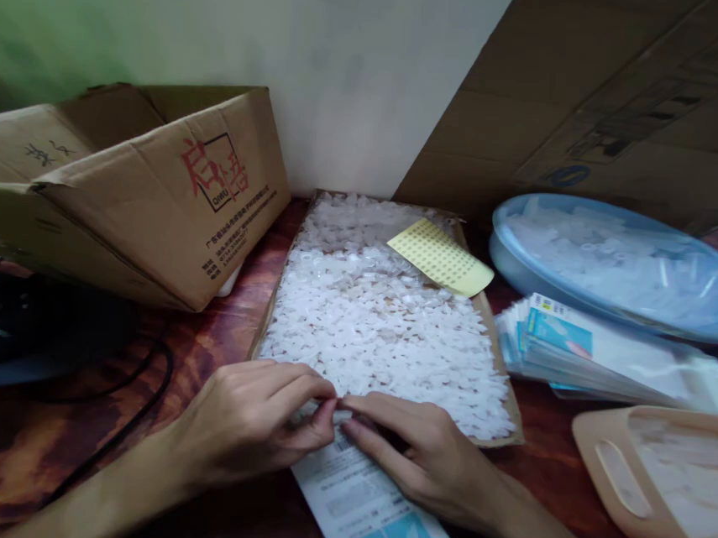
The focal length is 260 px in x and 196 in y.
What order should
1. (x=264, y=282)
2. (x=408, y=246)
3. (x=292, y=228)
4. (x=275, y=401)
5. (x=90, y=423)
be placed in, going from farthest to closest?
(x=292, y=228) > (x=408, y=246) > (x=264, y=282) > (x=90, y=423) > (x=275, y=401)

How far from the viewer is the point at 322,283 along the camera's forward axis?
0.351 metres

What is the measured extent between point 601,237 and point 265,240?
0.552 meters

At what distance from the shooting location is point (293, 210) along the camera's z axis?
1.643ft

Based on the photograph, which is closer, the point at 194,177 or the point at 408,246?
the point at 194,177

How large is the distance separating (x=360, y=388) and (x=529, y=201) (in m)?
0.492

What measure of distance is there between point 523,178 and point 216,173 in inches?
20.55

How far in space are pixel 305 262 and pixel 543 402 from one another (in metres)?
0.356

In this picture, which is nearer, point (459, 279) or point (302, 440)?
point (302, 440)

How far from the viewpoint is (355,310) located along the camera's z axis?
13.77 inches

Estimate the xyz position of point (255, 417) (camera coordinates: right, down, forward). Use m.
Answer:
(-0.063, 0.119, 0.151)

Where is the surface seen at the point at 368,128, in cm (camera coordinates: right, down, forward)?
(1.1, -28.5, 40.4)

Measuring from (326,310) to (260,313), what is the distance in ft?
0.280

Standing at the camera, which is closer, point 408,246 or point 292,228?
point 408,246

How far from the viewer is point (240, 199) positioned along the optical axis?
282mm

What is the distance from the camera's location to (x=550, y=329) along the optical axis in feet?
1.101

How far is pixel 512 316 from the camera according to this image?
358mm

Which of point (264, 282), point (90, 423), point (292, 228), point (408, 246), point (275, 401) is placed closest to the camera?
point (275, 401)

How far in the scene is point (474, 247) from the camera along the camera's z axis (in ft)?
2.026

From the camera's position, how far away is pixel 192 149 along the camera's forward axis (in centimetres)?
19.5

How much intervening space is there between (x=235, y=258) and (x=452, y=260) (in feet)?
1.023

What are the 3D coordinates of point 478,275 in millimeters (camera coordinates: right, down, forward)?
(171, 12, 427)

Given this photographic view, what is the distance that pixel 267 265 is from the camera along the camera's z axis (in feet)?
1.246
